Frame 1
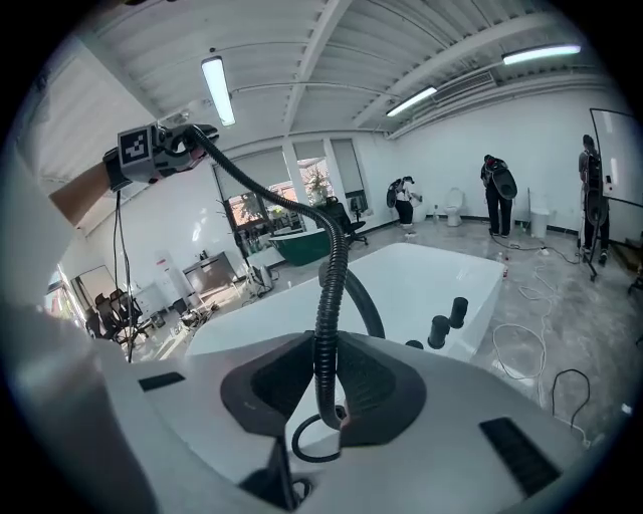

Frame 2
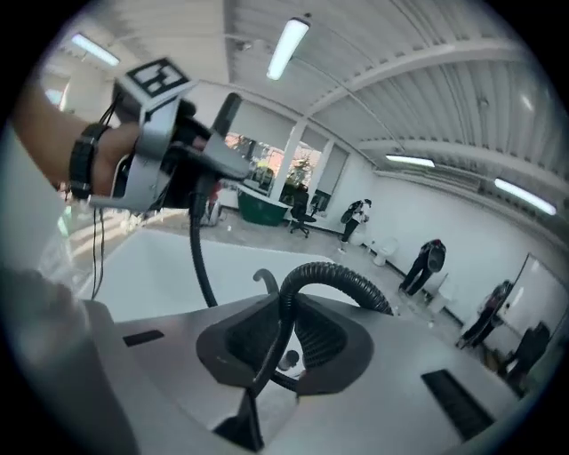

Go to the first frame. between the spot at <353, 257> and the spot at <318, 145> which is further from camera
The spot at <318, 145>.
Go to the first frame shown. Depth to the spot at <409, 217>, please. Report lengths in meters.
Around 3.45 metres.
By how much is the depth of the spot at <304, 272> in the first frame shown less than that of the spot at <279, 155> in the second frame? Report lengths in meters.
0.45 metres.
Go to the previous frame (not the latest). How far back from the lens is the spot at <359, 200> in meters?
Around 3.83 metres.
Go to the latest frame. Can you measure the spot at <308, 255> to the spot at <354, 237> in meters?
Around 3.34 metres.
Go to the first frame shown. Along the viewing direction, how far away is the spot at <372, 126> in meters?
Around 3.05 metres.
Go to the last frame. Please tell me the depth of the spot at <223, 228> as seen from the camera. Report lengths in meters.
Around 2.22 metres.
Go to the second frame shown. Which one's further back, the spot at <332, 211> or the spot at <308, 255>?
The spot at <332, 211>.
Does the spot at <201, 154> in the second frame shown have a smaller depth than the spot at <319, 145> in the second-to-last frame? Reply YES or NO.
YES.
